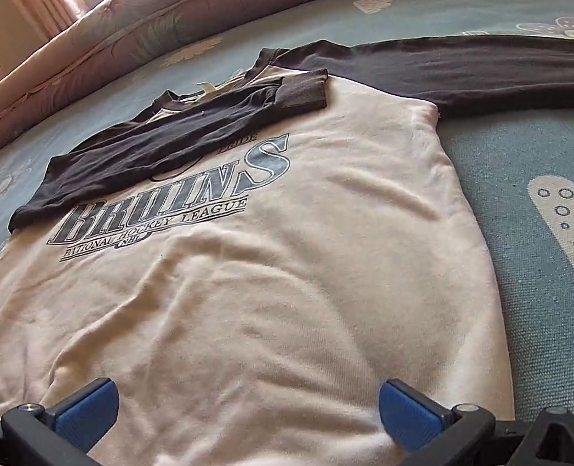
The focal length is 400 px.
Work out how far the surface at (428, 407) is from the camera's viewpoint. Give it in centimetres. Maybe 9.8 centimetres.
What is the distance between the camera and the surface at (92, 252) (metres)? Estimated at 0.300 metres.
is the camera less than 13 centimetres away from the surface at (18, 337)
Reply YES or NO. NO
